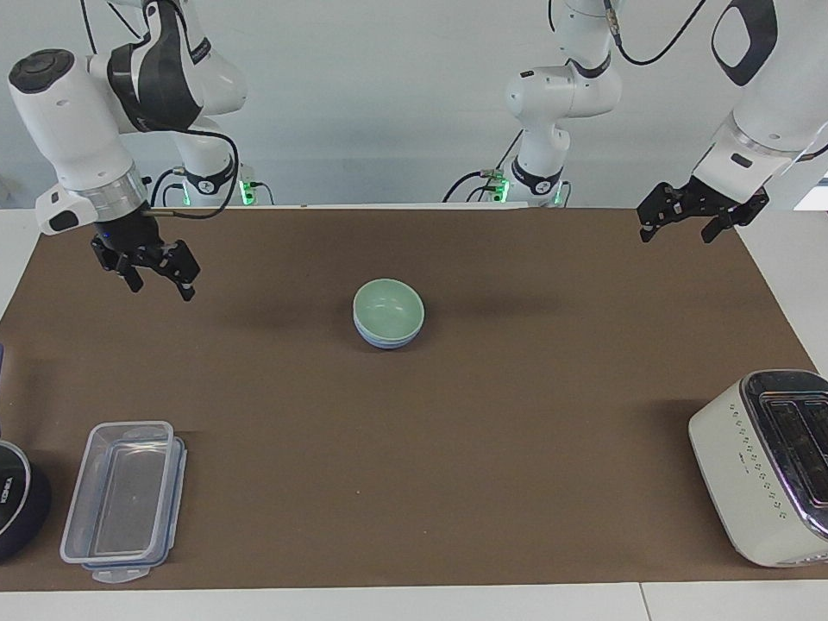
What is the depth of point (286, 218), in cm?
122.6
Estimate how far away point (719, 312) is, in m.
1.094
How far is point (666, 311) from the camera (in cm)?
109.1
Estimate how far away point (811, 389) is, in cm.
79.0
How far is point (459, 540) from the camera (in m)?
0.827
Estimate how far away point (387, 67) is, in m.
1.624
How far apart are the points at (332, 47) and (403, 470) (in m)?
1.254
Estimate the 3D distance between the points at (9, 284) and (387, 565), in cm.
94.2
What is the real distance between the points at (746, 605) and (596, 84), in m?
0.962
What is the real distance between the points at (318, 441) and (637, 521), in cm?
53.3
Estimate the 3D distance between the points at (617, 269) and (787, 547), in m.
0.593
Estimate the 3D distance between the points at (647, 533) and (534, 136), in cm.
84.1
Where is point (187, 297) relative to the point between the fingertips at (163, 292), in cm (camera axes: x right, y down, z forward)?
4.4, 0.7, -2.2
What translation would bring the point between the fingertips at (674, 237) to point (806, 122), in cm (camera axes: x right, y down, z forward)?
-0.4, -8.3, -24.0
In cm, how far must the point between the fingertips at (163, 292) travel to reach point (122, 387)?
27.4
